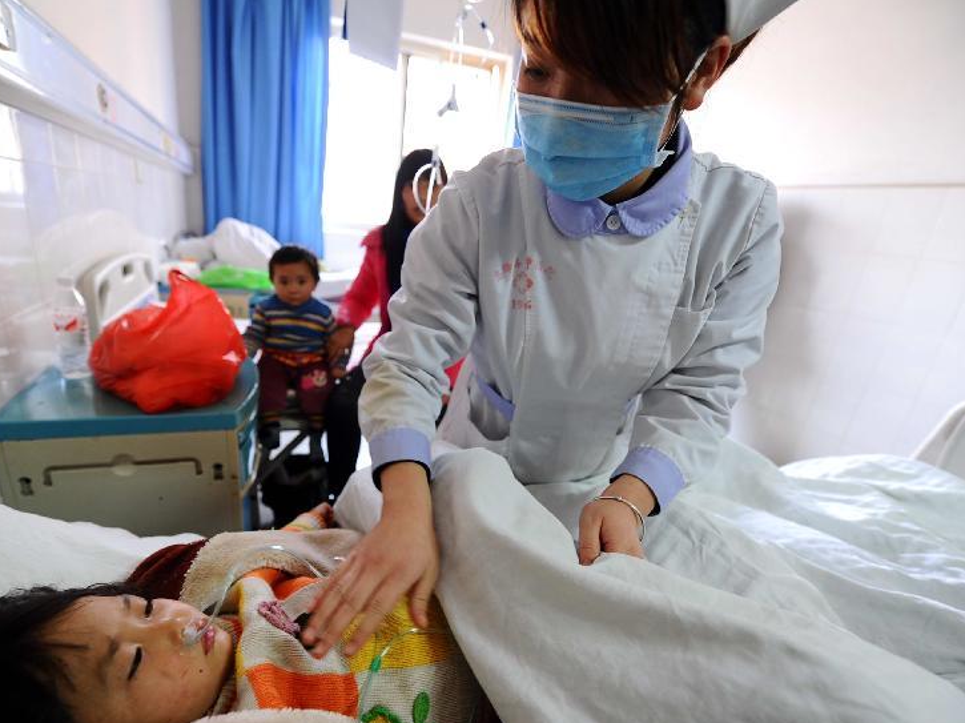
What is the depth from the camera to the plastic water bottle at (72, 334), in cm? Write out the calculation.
Opposite edges: (64, 278), (76, 378)
Actual size parallel to the image plane ≈ 27.0 cm
Apparent size = √((76 - 64)² + (378 - 278)²) = 101 px
Focal length ≈ 510 px
Depth = focal length · actual size / apparent size = 510 · 27.0 / 101 = 136.3 cm
